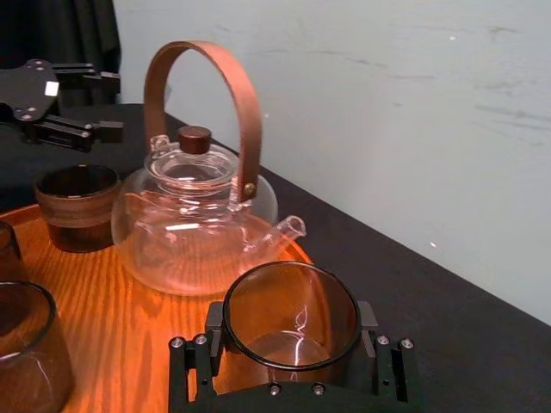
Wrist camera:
What depth would a depth sensor at the camera report for the point at (190,133)? Use a full sentence. -> The distance from the camera to the point at (190,133) is 26.0 cm.
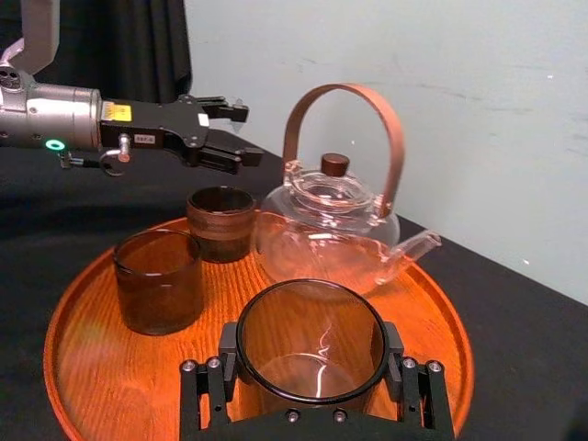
What depth would a depth sensor at the camera report for the point at (230,76)? Use a full sentence. -> The distance from the camera to the point at (230,76) is 81.3 cm.
